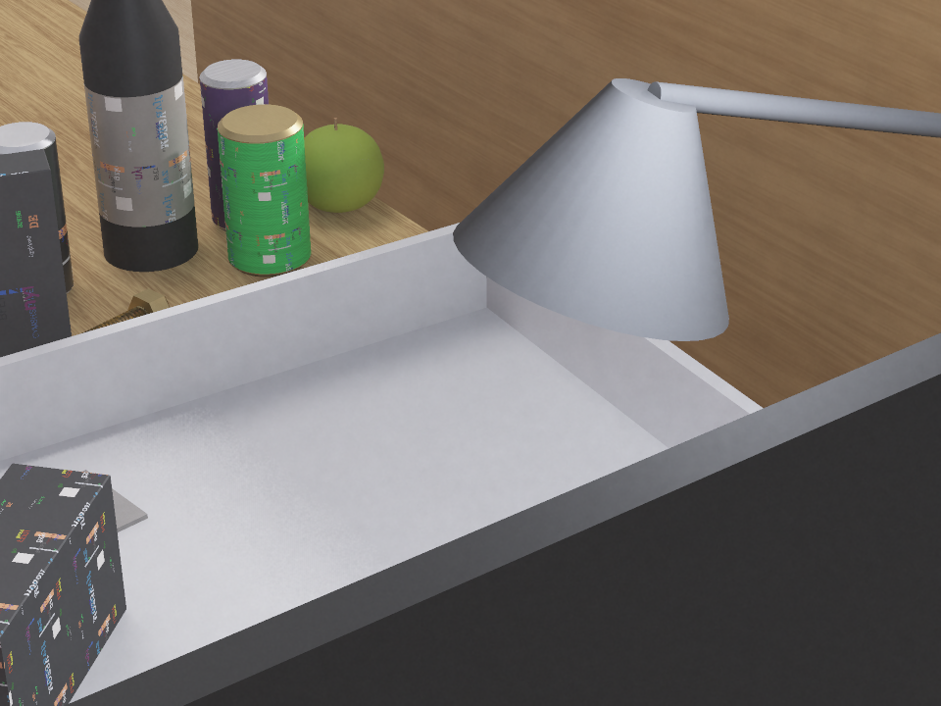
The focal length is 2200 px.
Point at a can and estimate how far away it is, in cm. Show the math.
Location: (265, 189)
Edges: (222, 193), (306, 188)
Span in pixels = √((306 − 222)² + (193 − 188)²) = 84 px
True span ≈ 6.5 cm
Depth = focal length × true span ÷ span in pixels = 2200 × 6.5 ÷ 84 = 170.2 cm
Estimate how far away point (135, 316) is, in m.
1.633
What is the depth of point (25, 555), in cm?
123.5
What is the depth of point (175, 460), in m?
1.500
